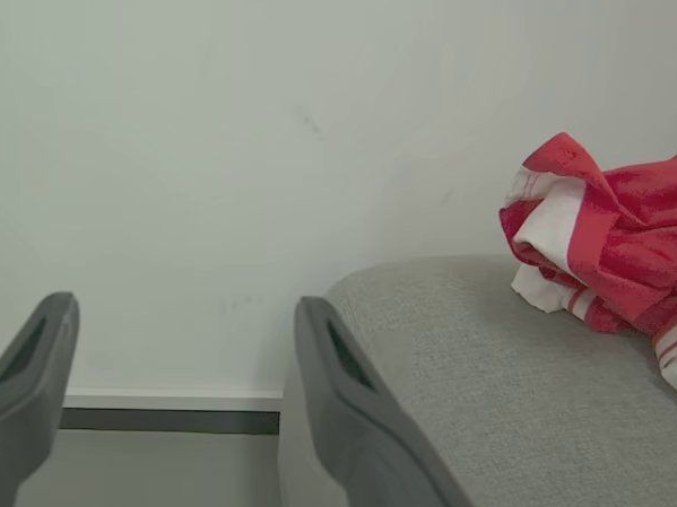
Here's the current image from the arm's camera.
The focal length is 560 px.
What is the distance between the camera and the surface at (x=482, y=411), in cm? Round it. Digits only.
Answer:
34
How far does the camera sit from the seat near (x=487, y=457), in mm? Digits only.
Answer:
311
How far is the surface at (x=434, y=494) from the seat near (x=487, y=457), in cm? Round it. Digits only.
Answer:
26
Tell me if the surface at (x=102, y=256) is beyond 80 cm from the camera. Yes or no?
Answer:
No
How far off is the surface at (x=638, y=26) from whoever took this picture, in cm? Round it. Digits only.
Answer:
61
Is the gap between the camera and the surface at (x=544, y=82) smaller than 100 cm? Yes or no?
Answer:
Yes
